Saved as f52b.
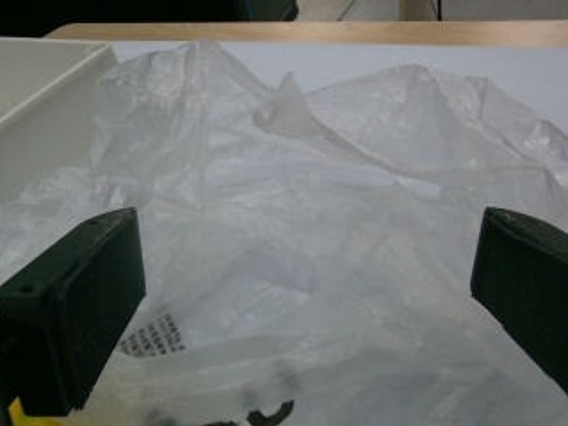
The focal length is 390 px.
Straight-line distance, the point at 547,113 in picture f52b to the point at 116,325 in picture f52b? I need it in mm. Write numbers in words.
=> Two hundred ninety-three millimetres
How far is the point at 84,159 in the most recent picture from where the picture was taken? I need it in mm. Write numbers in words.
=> Two hundred ninety millimetres
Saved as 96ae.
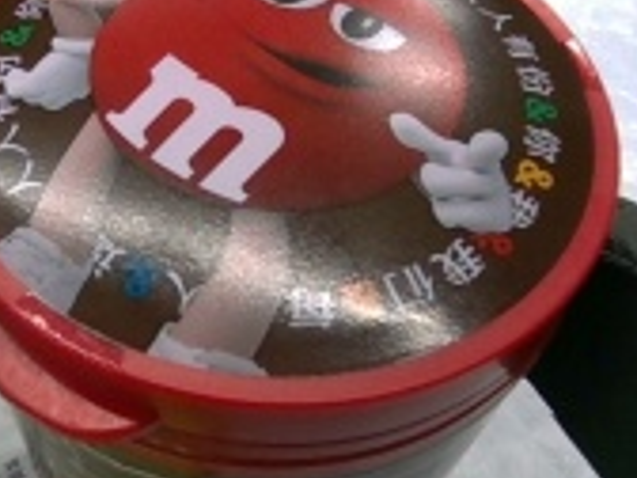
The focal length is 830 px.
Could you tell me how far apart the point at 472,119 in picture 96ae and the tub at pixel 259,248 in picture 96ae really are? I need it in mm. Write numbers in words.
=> Twenty-five millimetres
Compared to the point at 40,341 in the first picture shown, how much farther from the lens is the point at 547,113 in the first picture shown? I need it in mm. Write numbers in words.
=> One hundred ninety-nine millimetres
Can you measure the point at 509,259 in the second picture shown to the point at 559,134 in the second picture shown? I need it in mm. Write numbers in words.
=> Fifteen millimetres
